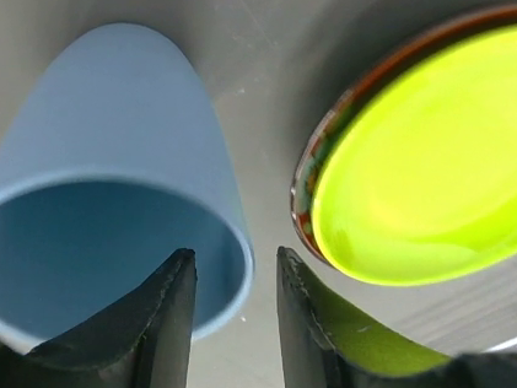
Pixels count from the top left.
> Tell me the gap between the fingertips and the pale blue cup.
around 6 cm
